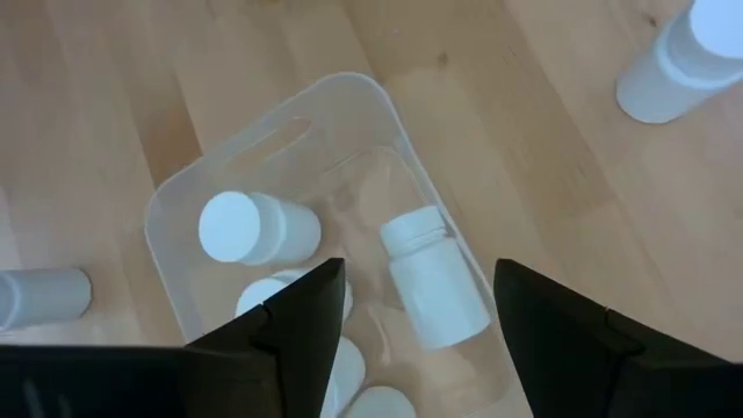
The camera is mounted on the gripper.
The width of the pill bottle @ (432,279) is 40 millimetres.
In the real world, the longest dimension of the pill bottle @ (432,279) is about 70 millimetres.
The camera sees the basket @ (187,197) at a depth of 190 millimetres.
